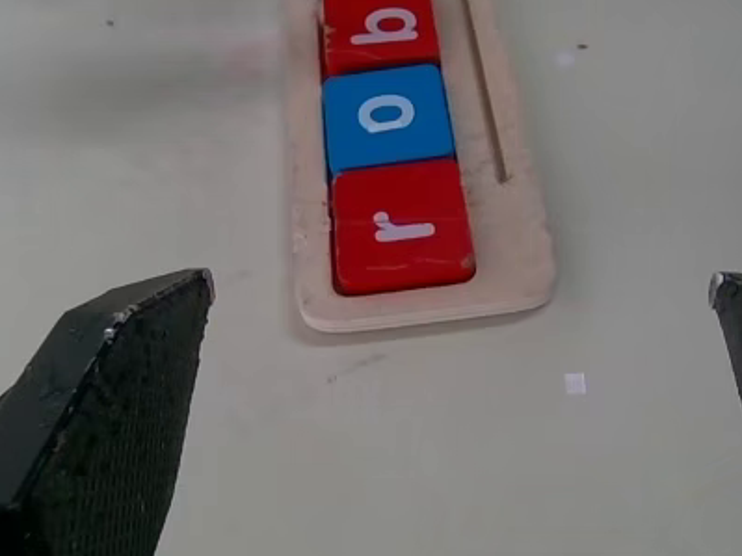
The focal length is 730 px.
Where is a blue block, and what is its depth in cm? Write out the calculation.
Pixel: (385, 116)
Edge pixels: (326, 127), (447, 107)
Span in the image = √((447 - 326)² + (127 - 107)²) = 123 px
Physical span ≈ 3.1 cm
Distance from the camera = focal length · physical span / span in the image = 730 · 3.1 / 123 = 18.4 cm
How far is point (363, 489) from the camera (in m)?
0.14
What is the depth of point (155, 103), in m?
0.20
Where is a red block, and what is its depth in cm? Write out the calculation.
Pixel: (378, 25)
Edge pixels: (324, 32), (432, 20)
Span in the image = √((432 - 324)² + (32 - 20)²) = 109 px
Physical span ≈ 2.9 cm
Distance from the camera = focal length · physical span / span in the image = 730 · 2.9 / 109 = 19.4 cm
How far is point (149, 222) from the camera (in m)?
0.18
